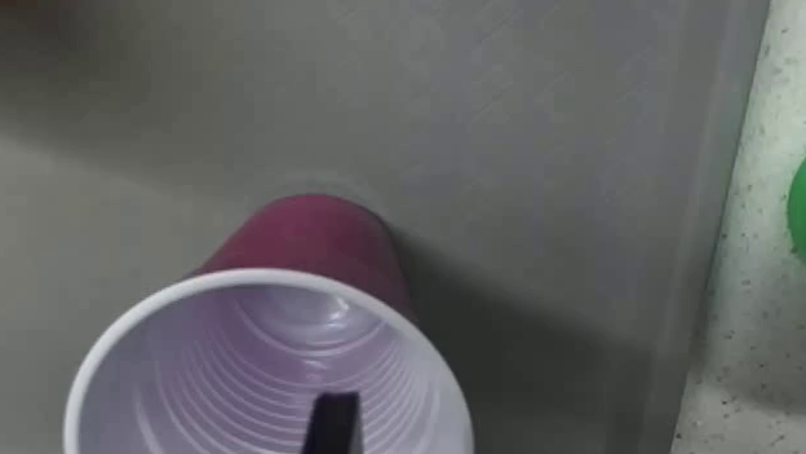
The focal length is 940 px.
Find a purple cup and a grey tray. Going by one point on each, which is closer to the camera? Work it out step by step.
Purple cup: pixel (283, 327), depth ~ 33.2 cm
Grey tray: pixel (444, 40), depth ~ 29.5 cm
Comparison: 29.5 < 33.2
Answer: grey tray
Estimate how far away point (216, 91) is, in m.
0.30
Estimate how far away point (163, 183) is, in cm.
31.1
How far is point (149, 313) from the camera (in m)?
0.20
